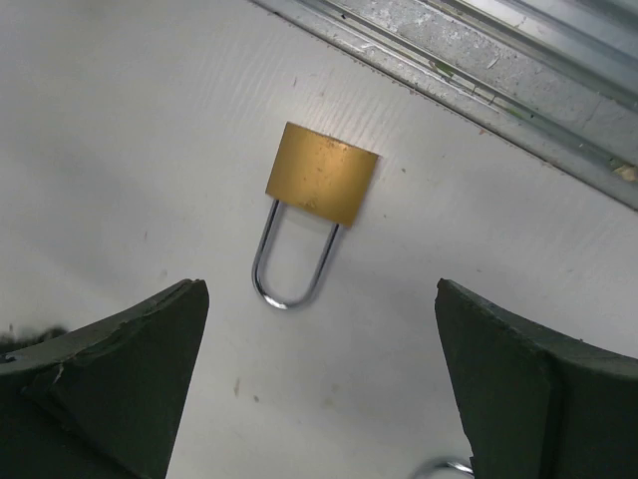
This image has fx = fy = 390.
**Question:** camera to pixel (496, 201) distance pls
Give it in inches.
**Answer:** 8.7in.

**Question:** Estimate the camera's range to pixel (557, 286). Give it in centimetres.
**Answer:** 22.3cm.

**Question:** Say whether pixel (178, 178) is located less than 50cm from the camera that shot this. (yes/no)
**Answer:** Yes.

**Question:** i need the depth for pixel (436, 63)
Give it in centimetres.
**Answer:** 21.7cm.

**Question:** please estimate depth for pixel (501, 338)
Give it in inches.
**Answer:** 3.6in.

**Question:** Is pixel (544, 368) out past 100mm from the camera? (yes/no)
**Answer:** No.

